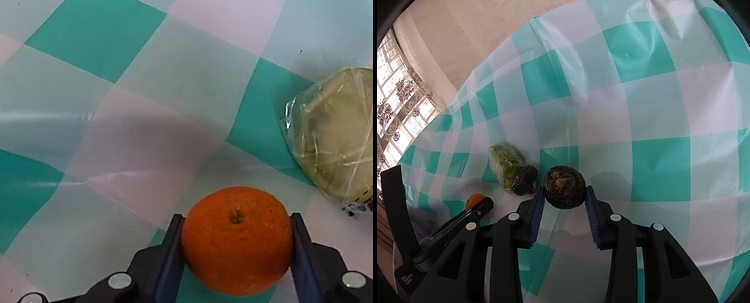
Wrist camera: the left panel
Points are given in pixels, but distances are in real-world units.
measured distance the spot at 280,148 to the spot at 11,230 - 14.1 centimeters
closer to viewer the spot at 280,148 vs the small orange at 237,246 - The small orange at 237,246
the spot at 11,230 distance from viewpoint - 13.2 centimeters
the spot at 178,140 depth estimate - 14.0 centimeters
